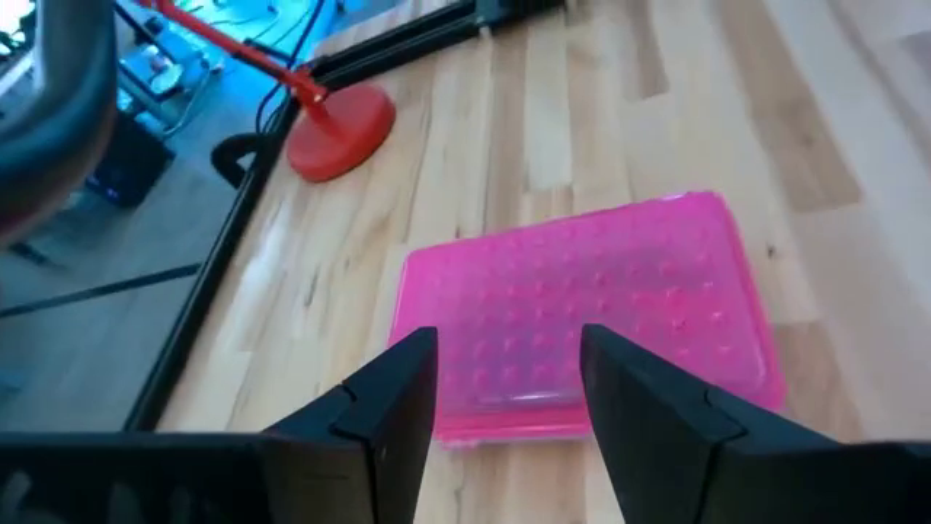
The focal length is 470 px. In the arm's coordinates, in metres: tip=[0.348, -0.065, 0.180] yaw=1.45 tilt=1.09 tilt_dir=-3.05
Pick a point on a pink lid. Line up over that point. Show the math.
Pink lid: at (582, 306)
Where the gripper would land: (630, 518)
Error right in the picture ≈ 0.004 m
Error up in the picture ≈ 0.089 m
Picture right, in the arm's axes = (cos(yaw), sin(yaw)) = (cos(1.45), sin(1.45)) = (0.121, 0.993)
Picture up, in the arm's axes = (-sin(yaw), cos(yaw)) = (-0.993, 0.121)
Move = error right · picture right + error up · picture up = 0.004 · (0.121, 0.993) + 0.089 · (-0.993, 0.121) = (-0.088, 0.015) m
New position = tip + move = (0.348, -0.065) + (-0.088, 0.015) = (0.260, -0.050) m
Length of the move = √((-0.088)² + 0.015²) = 0.089 m
Lined up before the move (within 0.02 m)? 0.089 ≥ 0.02, so no
